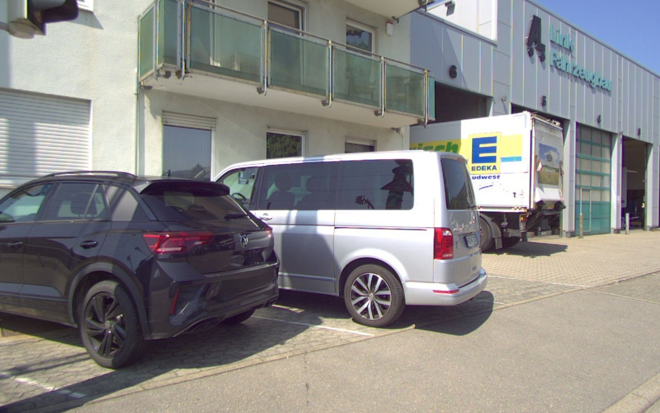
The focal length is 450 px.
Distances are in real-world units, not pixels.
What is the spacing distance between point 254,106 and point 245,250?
5.62 meters

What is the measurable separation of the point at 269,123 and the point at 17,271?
6.02m

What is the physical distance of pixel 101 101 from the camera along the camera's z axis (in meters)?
7.14

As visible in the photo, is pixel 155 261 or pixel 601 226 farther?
pixel 601 226

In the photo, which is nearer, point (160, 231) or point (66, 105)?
point (160, 231)

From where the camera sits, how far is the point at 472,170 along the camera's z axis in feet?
20.0

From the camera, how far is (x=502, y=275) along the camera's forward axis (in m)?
8.96

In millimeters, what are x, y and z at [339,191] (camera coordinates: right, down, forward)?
(100, -167, 5272)

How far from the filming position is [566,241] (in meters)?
16.7

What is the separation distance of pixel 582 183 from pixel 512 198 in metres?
10.0

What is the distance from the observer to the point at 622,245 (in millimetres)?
16185

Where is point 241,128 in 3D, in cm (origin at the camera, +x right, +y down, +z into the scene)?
(-176, -149, 884)

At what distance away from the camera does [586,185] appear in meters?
20.7

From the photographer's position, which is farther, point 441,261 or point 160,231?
point 441,261

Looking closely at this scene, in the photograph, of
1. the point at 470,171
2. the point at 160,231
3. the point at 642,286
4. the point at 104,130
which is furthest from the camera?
the point at 642,286

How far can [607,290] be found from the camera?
777cm

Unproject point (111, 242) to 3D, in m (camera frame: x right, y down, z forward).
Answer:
(-1.73, 0.27, 3.47)

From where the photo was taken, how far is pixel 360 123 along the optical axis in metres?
11.0

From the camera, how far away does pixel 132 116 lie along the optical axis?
7.48 m

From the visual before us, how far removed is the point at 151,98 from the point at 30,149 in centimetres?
205

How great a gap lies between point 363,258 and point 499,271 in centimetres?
533

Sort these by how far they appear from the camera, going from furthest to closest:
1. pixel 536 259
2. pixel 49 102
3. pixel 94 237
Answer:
pixel 536 259, pixel 49 102, pixel 94 237

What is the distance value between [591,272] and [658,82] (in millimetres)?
22462
